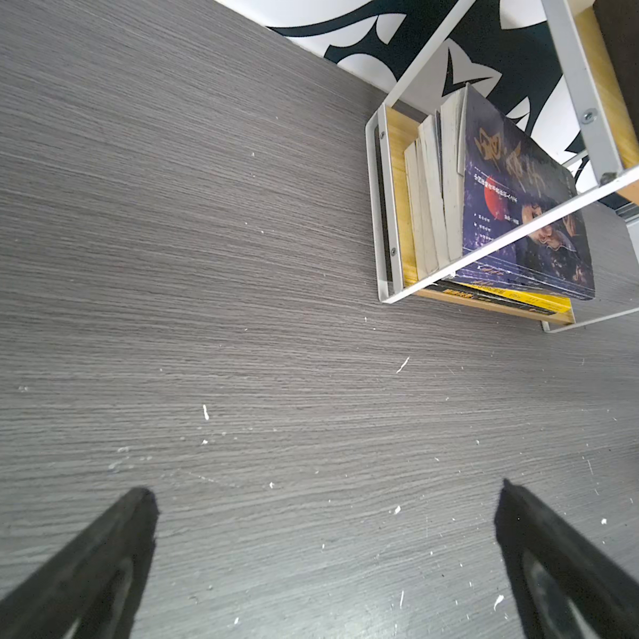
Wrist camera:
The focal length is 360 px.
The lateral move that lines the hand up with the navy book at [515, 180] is 18.5 cm right.
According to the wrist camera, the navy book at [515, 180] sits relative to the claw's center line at 3.5 cm up.
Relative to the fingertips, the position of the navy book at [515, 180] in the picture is higher.
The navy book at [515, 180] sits 34.1 cm from the camera.
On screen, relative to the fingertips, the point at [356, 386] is higher.
